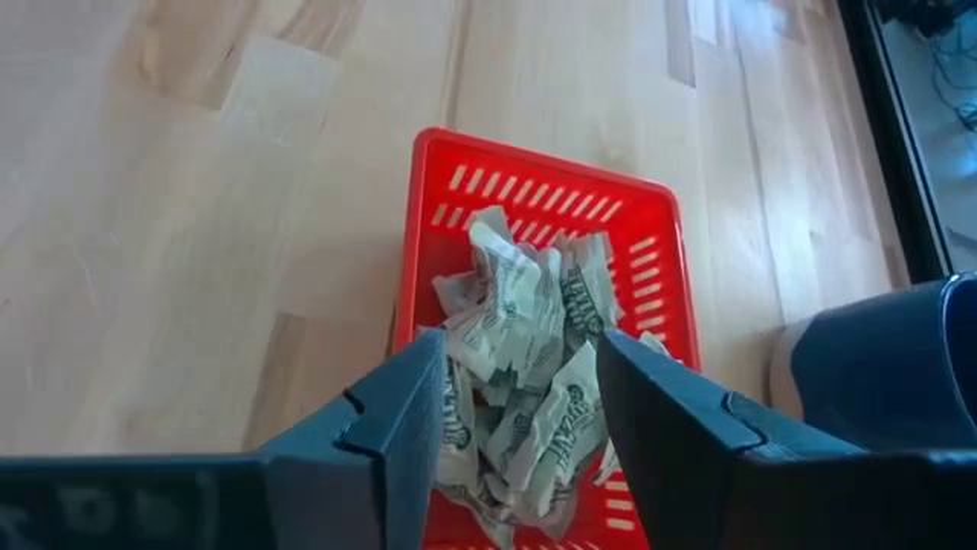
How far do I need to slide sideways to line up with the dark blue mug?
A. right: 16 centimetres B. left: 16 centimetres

A

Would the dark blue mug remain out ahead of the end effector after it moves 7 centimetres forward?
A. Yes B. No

A

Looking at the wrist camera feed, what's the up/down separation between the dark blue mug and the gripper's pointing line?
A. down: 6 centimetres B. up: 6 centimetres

A

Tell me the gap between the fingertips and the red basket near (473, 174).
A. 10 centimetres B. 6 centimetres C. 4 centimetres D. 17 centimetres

A

